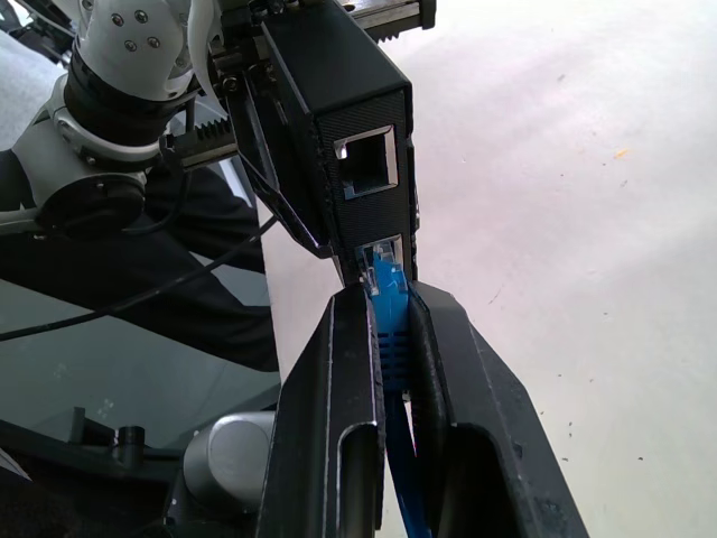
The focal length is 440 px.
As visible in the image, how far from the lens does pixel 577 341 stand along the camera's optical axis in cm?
20.0

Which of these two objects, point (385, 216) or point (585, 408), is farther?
point (585, 408)

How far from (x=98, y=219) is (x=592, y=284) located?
0.252 meters

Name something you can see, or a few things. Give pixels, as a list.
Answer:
- blue Ethernet cable (391, 325)

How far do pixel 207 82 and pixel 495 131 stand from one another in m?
0.221

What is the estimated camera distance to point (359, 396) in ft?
0.204

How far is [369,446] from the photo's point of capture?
60 millimetres

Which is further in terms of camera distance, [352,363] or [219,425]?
[219,425]

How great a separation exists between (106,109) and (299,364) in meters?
0.186

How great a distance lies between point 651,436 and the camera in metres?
0.165

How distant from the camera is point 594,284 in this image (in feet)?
0.683

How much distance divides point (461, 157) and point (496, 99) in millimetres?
52

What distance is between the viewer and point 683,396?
0.166m

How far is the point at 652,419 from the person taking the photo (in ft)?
0.551

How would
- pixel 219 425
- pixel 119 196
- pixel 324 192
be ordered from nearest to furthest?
pixel 324 192 → pixel 119 196 → pixel 219 425

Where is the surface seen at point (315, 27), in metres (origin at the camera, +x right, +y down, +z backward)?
(-0.008, -0.055, -0.100)

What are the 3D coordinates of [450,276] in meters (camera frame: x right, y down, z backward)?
(0.058, 0.005, -0.263)

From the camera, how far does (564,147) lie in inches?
10.29
